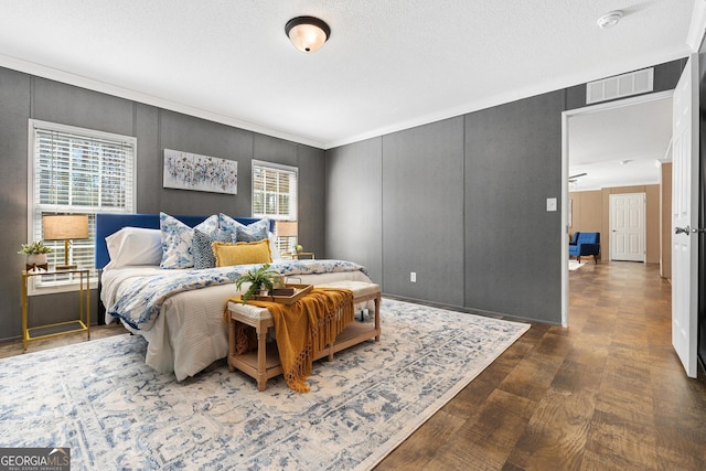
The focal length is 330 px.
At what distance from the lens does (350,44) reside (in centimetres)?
273

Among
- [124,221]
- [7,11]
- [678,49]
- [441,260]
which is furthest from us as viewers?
[441,260]

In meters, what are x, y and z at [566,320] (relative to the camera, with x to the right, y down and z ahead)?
(2.23, 0.89, 3.41)

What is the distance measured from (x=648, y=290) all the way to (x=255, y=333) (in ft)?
20.4

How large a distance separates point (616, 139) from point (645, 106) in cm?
169

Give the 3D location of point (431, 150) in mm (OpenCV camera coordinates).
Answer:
(1074, -1157, 4449)

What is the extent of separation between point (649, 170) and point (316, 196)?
8.33 meters

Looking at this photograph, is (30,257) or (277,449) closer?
(277,449)

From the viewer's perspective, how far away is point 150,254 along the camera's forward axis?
3.38m

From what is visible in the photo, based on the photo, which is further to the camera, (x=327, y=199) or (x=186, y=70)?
(x=327, y=199)

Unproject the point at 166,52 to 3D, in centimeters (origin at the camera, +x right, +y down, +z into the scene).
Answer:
(-163, -160, 285)

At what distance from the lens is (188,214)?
413 cm

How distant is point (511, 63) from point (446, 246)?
86.0 inches

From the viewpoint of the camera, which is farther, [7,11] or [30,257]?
[30,257]

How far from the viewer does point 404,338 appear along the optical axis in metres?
2.96

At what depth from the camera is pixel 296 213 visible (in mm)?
5438

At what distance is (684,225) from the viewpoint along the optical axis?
7.64ft

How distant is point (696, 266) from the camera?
7.13ft

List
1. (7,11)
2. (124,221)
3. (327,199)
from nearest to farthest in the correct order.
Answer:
(7,11) → (124,221) → (327,199)

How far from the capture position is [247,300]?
7.12 feet

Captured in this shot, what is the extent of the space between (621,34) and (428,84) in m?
1.61

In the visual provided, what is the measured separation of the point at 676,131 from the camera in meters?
2.64

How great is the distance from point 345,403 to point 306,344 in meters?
0.50
